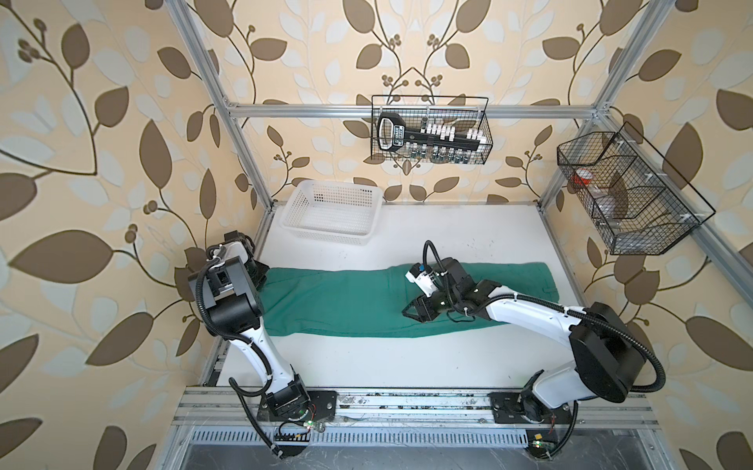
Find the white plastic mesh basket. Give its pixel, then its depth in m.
(346, 213), 1.192 m
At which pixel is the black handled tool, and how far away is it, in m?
(393, 136), 0.870 m
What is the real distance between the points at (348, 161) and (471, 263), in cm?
59.8
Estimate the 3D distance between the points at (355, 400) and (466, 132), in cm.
80.4
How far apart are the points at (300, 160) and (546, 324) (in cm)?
96.2
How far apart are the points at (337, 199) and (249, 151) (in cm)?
36.7
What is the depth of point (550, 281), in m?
0.945
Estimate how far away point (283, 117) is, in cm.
97.0
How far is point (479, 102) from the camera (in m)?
0.921
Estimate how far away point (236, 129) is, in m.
0.982
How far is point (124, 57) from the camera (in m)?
0.604
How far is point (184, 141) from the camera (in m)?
0.778
